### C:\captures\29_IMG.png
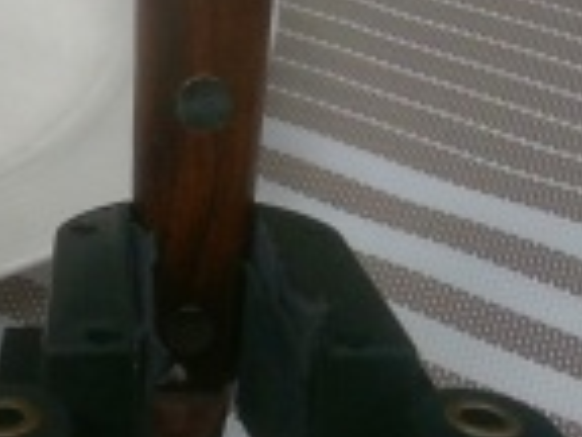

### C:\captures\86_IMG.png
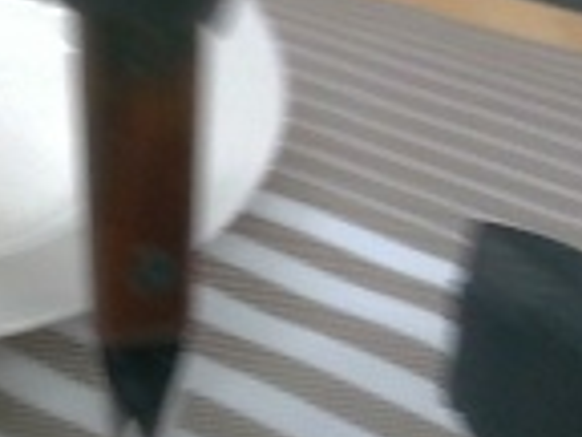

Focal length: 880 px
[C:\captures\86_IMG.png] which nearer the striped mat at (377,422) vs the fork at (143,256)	the fork
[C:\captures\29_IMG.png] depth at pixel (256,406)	91 mm
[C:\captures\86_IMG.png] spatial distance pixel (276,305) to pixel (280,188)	48 mm
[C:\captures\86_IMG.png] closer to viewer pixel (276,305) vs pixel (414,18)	pixel (276,305)
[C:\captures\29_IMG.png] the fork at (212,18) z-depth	78 mm
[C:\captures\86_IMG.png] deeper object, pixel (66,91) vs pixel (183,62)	pixel (66,91)
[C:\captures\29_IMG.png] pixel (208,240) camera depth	88 mm
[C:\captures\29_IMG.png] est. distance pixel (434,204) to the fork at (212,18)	168 mm
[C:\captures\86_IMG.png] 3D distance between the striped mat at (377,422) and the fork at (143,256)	138 mm
